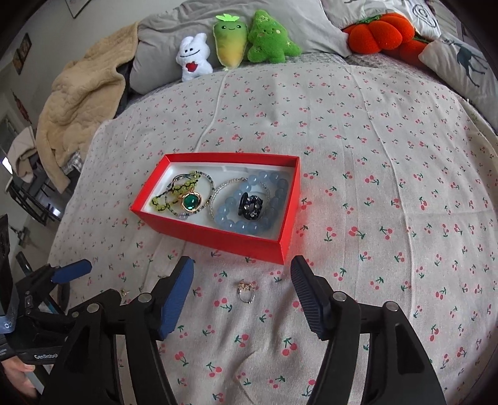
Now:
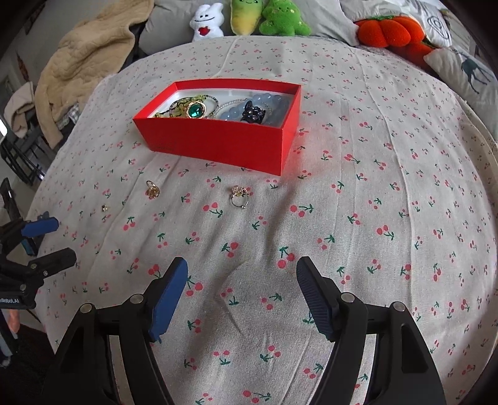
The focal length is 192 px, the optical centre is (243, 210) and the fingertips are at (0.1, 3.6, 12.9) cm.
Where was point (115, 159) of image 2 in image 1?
[123, 239]
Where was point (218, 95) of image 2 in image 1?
[213, 172]
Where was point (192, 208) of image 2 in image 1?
[204, 302]
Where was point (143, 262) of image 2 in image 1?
[169, 348]
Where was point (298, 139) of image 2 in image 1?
[301, 215]
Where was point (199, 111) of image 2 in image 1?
[194, 202]
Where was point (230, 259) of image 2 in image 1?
[242, 349]
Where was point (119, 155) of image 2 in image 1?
[126, 236]
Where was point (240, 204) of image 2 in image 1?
[248, 298]
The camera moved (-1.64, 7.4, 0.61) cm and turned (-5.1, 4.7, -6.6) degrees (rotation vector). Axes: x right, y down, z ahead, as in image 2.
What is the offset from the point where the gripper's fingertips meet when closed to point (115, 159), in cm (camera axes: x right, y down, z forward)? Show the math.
Match in image 1: (123, 239)
Lens distortion: too large to triangulate
Depth ≈ 22.5 cm
Right of the camera ≈ -18.6 cm
Down from the camera ≈ -7.4 cm
Offset = (right, down, depth) - fingertips = (-18.6, -7.4, 22.5) - (0.1, 3.6, 12.9) = (-18.7, -11.0, 9.6) cm
Would closing now pinch that exact spot? no
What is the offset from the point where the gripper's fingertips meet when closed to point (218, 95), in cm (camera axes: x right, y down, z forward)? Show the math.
Match in image 1: (213, 172)
Lens distortion: too large to triangulate
Depth ≈ 20.3 cm
Right of the camera ≈ -3.0 cm
Down from the camera ≈ -14.1 cm
Offset = (right, down, depth) - fingertips = (-3.0, -14.1, 20.3) - (0.1, 3.6, 12.9) = (-3.1, -17.7, 7.4) cm
Would closing now pinch that exact spot? no
